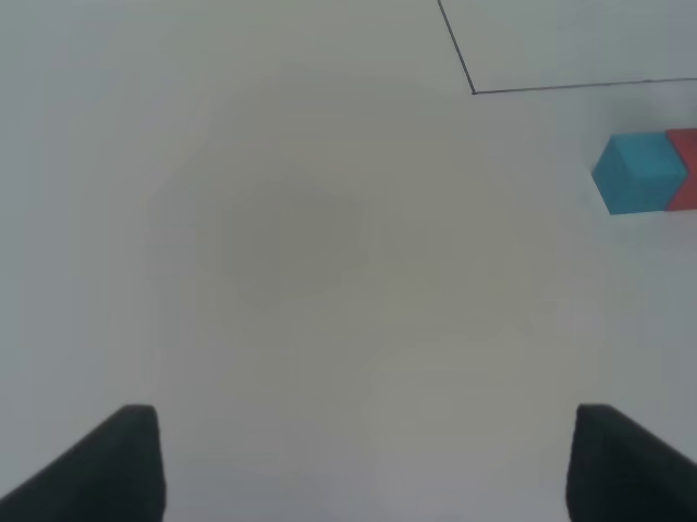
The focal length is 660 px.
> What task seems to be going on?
The gripper may be getting ready to pick up or move blocks, though it isn't holding anything yet.
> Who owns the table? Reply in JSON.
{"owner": null, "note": "can't tell from the photo"}
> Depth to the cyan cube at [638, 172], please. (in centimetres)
43.7 centimeters or so.
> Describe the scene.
Two dark gripper fingers reach in from the bottom corners over a plain, pale surface. A blue block and a red one sit side by side at the right edge, with the red one partly cut off. Thin dark lines meet at a corner near the top right.
